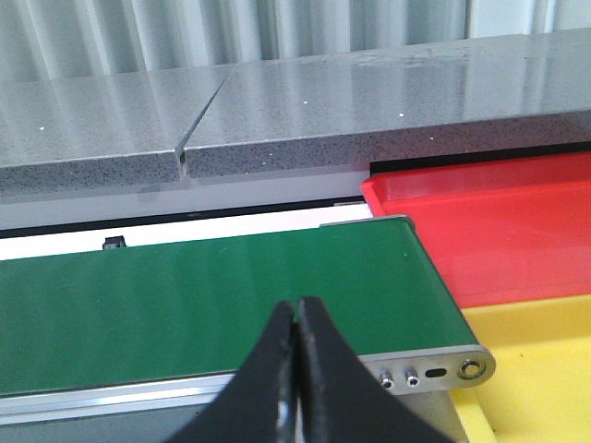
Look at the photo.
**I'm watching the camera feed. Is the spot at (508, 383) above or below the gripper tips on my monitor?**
Below

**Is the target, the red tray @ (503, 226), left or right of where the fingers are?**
Right

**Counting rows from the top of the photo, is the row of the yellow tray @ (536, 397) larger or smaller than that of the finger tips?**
Larger

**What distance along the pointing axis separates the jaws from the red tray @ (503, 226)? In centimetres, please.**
35.3 centimetres

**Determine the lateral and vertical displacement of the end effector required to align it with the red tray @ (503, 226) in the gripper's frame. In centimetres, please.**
Right 21.8 centimetres, down 11.5 centimetres

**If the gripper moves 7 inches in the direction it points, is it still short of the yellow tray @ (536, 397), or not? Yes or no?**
No

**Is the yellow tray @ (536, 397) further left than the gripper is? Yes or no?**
No

